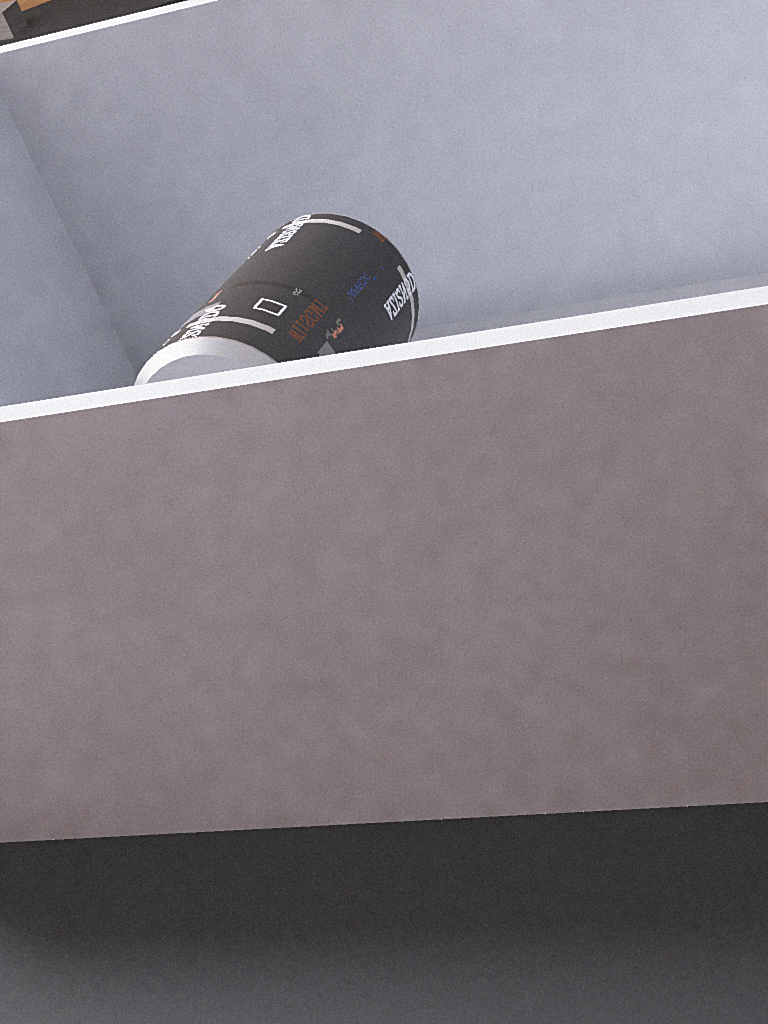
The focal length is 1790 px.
Prompt: Checking: how far is pixel (435, 104) from my camera right now?
Response: 733 mm.

Prompt: ok so pixel (544, 742) and pixel (680, 262), which one is further away from the camera in this shot
Response: Pixel (680, 262).

Prompt: Of pixel (757, 278) and pixel (472, 814), which is a longer way from the camera?
Response: Pixel (757, 278).

Prompt: Compute the norm of the vector from pixel (472, 814) to pixel (435, 104).
Response: 313 mm.

Prompt: Let me know the depth of pixel (337, 210).
Response: 776 mm.

Prompt: What's the camera's distance to pixel (679, 909)?
Response: 508 mm.

Prompt: I'm wondering how far pixel (679, 909) is from pixel (757, 278).
Response: 327 mm.

